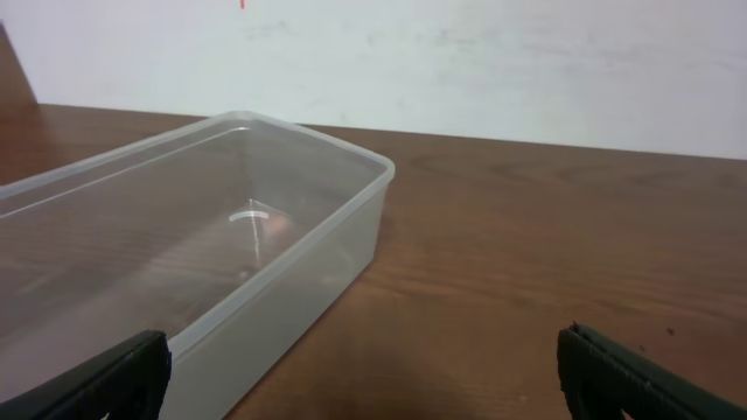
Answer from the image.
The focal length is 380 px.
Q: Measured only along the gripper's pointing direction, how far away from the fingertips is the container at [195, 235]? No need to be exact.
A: 24 cm
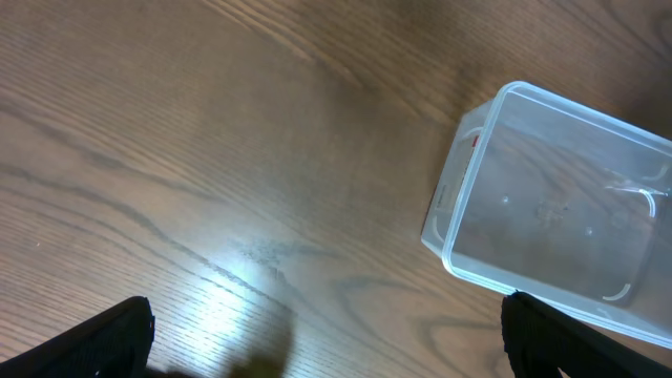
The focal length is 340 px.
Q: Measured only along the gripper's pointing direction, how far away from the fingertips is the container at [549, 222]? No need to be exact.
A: 29 cm
